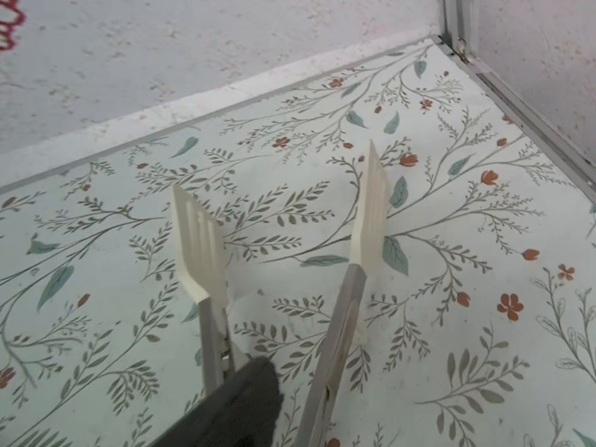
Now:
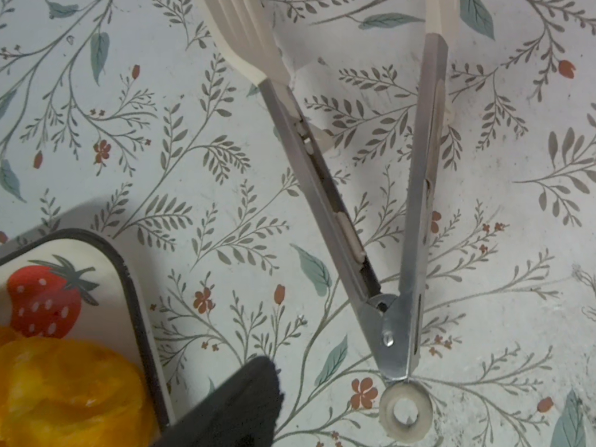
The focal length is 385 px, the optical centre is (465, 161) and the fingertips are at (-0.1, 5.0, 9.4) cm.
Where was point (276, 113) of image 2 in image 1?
[206, 331]
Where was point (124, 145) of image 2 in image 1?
[30, 372]
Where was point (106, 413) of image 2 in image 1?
out of view
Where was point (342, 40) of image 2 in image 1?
[283, 275]
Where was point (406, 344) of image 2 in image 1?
out of view
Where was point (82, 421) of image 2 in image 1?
out of view
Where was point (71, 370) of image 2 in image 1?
out of view
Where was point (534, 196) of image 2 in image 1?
[432, 417]
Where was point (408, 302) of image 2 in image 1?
out of view
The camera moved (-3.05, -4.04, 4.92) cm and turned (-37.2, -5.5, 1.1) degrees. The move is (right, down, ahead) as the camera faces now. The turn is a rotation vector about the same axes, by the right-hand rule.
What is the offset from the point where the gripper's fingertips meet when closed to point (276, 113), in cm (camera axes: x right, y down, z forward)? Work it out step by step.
Same point in image 1: (206, 331)
Lens distortion: small, but non-square pixels can throw off triangulation
Estimated depth ≈ 18.6 cm
Right of the camera = (x − centre x) × depth / focal length = (276 − 465) × 18.6 / 385 = -9.1 cm
Down from the camera = (y − centre y) × depth / focal length = (113 − 161) × 18.6 / 385 = -2.3 cm
Offset = (right, down, depth) − fingertips = (-9.1, -2.3, 18.6) − (-0.1, 5.0, 9.4) = (-9.0, -7.3, 9.2) cm
Between the fingers? no
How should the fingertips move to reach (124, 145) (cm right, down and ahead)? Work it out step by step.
Same point in image 1: (30, 372)
Lens distortion: small, but non-square pixels can throw off triangulation
Estimated depth ≈ 24.1 cm
Right of the camera = (x − centre x) × depth / focal length = (124 − 465) × 24.1 / 385 = -21.3 cm
Down from the camera = (y − centre y) × depth / focal length = (145 − 161) × 24.1 / 385 = -1.0 cm
Offset = (right, down, depth) − fingertips = (-21.3, -1.0, 24.1) − (-0.1, 5.0, 9.4) = (-21.2, -6.0, 14.7) cm
Between the fingers? no
